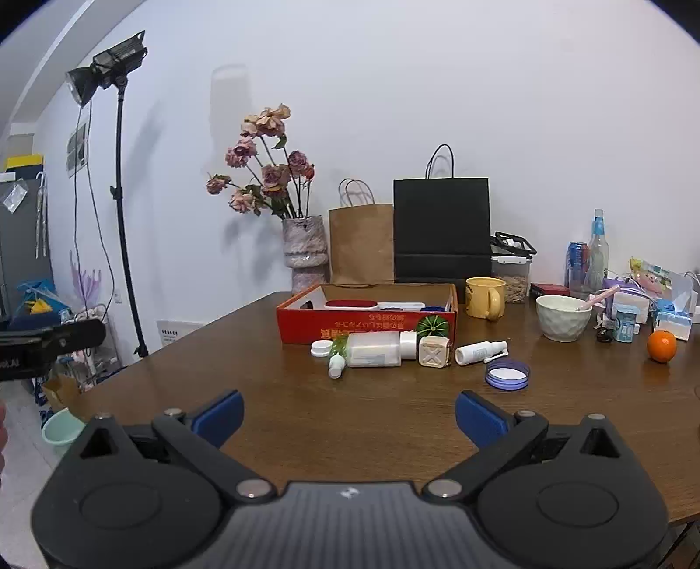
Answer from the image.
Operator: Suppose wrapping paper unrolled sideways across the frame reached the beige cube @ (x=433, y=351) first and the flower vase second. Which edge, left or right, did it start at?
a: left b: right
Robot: b
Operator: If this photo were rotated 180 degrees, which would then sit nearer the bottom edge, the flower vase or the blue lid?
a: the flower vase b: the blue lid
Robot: a
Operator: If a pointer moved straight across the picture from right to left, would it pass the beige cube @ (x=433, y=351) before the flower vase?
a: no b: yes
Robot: b
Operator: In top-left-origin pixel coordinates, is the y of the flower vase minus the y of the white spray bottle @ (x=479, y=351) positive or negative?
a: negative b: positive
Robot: a
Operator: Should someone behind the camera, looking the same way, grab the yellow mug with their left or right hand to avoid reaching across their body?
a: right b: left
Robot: a
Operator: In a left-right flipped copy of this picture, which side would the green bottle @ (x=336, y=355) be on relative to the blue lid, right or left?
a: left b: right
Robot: b
